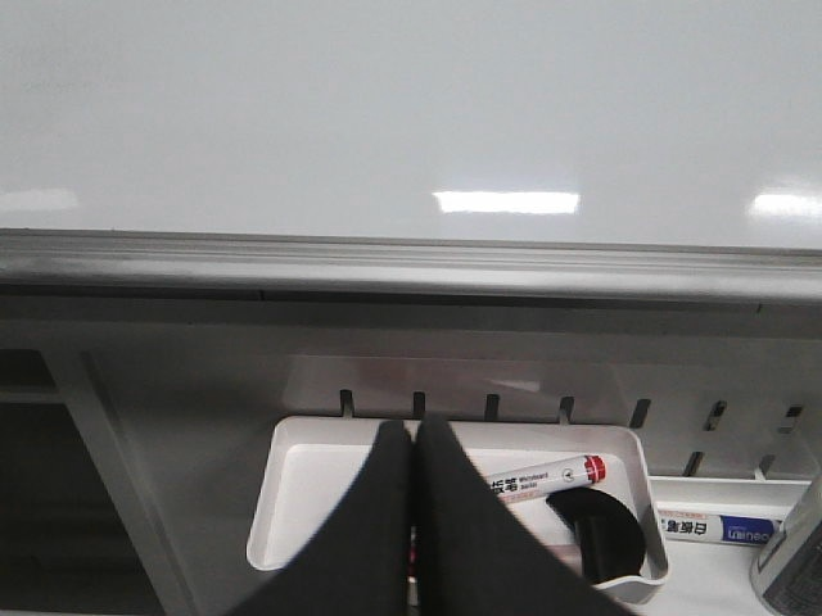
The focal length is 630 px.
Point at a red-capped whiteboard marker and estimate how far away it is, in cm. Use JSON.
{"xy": [546, 479], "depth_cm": 35.2}
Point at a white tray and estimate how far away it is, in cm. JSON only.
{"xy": [302, 489], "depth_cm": 34.9}
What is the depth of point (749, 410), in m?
0.350
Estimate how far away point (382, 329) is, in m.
0.308
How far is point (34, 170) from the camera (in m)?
0.246
